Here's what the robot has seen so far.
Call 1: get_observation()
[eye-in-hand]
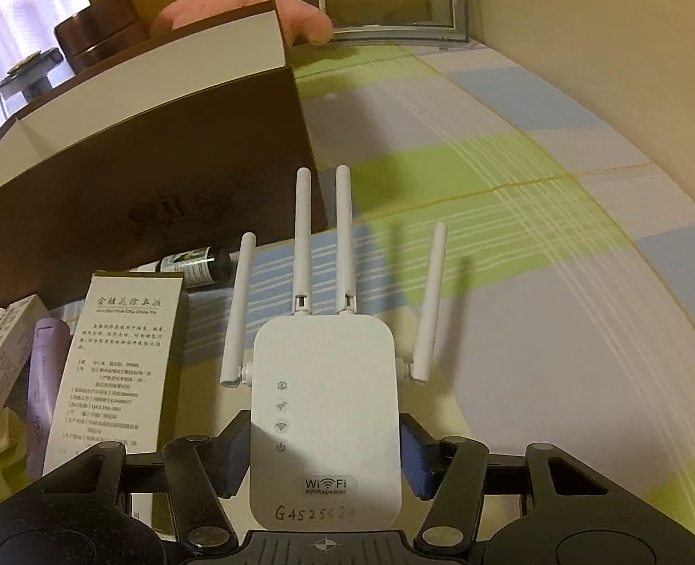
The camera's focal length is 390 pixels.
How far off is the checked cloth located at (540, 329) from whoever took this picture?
Approximately 8.0 inches.
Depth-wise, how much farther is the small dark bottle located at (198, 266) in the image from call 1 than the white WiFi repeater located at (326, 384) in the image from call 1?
About 4.1 inches.
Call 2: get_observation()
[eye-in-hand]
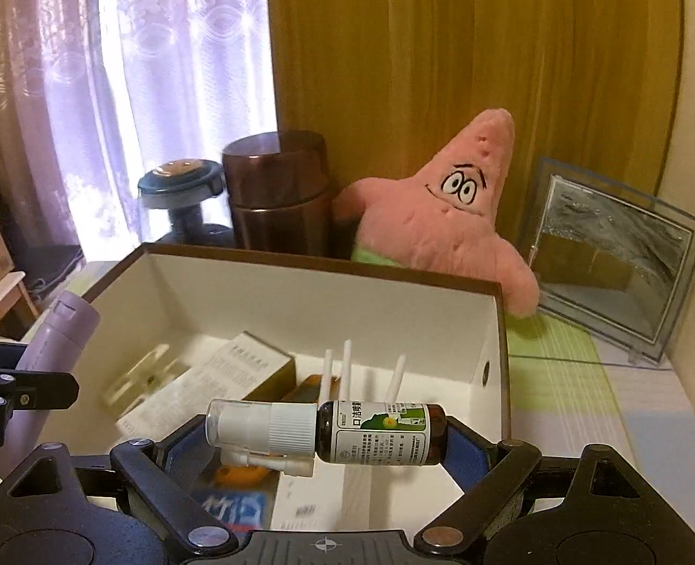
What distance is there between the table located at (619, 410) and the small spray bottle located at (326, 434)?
That's roughly 14.3 inches.
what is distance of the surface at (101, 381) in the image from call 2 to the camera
About 12.5 inches from the camera.
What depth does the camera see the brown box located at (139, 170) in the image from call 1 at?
It's roughly 8.0 inches from the lens.
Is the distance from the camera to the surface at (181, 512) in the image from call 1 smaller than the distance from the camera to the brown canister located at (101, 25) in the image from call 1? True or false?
true
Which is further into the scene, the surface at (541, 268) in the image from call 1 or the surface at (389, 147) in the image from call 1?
The more distant is the surface at (389, 147) in the image from call 1.
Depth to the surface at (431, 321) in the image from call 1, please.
The camera is 6.5 inches from the surface at (431, 321) in the image from call 1.
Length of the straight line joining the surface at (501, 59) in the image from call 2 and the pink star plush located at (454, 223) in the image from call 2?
Roughly 8.1 inches.
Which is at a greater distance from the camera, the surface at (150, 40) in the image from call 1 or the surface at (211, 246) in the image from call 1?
The surface at (150, 40) in the image from call 1 is deeper.
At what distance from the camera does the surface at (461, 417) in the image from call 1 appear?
Looks like 7.1 inches.
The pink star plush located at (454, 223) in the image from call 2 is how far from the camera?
Looks like 14.5 inches.
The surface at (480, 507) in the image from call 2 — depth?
Its depth is about 2.5 inches.
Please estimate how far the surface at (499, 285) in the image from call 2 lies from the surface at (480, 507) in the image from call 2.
Close to 10.3 inches.
